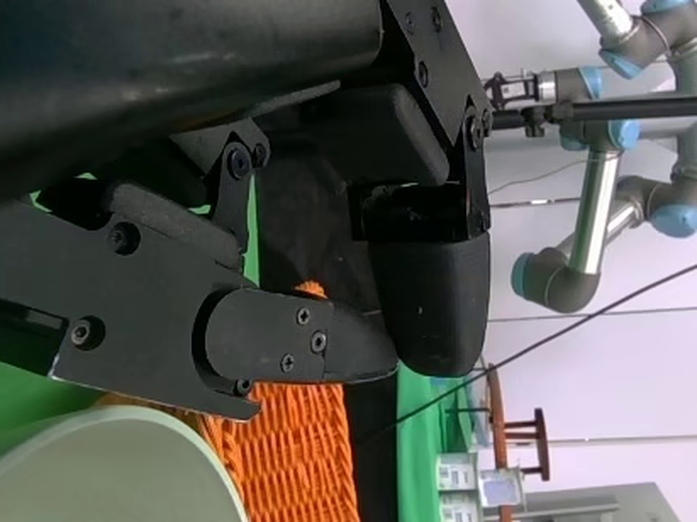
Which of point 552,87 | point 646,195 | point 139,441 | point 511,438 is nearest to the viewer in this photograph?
point 139,441

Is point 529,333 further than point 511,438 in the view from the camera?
Yes

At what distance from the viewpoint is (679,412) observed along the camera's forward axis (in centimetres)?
203.7

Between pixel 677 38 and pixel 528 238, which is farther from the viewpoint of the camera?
pixel 528 238

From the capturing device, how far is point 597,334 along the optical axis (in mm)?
2132

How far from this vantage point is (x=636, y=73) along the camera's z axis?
5.322 ft

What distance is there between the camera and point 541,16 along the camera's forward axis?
6.467 feet

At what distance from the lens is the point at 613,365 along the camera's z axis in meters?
2.11

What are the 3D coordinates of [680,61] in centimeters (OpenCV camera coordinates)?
(84.0, -50.4, 160.1)

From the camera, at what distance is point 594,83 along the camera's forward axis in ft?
4.67

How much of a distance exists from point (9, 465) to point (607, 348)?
220.3cm

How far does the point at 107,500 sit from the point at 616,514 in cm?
151.2

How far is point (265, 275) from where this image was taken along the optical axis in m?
0.91

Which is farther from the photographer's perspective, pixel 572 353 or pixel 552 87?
pixel 572 353

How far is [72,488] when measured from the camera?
0.21m

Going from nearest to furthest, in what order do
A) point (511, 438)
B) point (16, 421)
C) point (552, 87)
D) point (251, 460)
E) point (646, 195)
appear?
1. point (16, 421)
2. point (251, 460)
3. point (511, 438)
4. point (552, 87)
5. point (646, 195)

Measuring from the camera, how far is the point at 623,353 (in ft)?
6.91

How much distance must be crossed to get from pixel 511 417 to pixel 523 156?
0.86 metres

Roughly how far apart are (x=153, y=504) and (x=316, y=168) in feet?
2.29

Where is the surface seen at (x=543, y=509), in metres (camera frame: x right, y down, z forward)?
(0.452, 0.575, 1.516)

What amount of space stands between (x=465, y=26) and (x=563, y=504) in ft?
4.56

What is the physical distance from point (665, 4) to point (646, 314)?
988 millimetres

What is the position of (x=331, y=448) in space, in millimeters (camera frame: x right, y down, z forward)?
(-10, 118, 424)
